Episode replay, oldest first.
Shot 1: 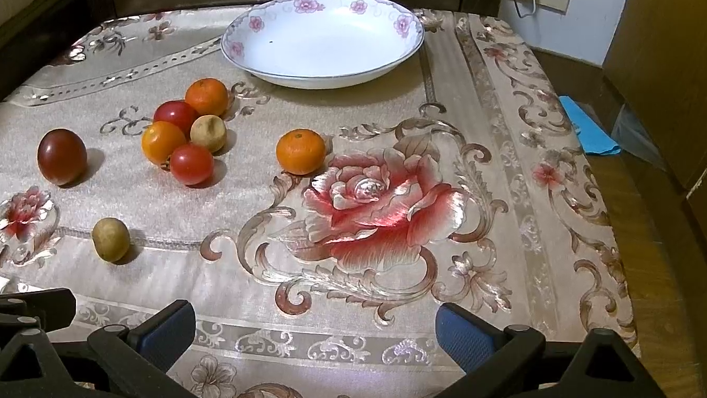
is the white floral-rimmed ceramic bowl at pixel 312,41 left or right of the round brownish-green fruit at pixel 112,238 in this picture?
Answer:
right
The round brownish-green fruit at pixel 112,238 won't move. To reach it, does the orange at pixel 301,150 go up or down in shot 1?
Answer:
down
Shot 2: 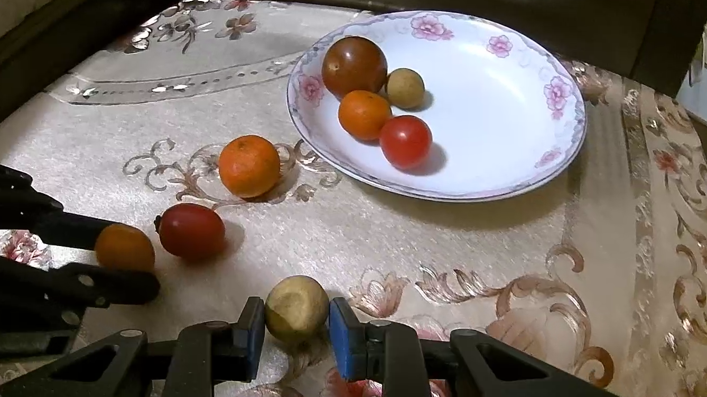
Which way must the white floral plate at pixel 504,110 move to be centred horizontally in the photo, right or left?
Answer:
left
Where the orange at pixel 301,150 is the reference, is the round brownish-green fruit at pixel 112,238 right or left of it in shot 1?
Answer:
left
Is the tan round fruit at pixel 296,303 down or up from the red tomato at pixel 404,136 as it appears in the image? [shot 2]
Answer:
down
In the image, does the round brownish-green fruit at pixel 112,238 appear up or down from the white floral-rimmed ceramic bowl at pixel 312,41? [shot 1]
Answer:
down
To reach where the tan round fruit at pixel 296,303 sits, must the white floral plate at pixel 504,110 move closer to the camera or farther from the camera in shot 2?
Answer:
closer
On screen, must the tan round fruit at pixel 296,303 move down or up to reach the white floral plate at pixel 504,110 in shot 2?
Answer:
up
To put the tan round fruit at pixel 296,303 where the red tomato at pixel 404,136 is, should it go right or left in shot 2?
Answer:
right
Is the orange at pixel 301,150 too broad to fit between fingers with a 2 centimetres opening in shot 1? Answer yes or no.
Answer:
yes
